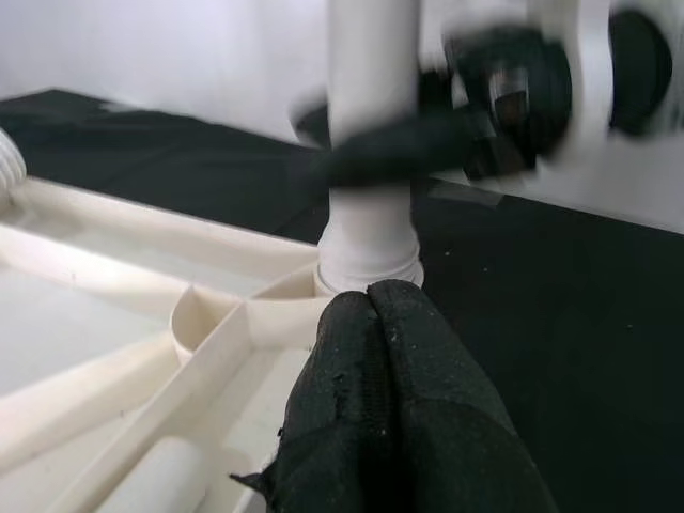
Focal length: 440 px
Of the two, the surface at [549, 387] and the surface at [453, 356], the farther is the surface at [549, 387].
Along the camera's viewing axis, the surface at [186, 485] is 15.2cm out.
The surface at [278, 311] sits 21.4cm from the camera.
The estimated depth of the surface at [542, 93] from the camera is 14.7cm.
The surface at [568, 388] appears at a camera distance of 22.6cm.
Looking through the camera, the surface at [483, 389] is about 6.3cm away.
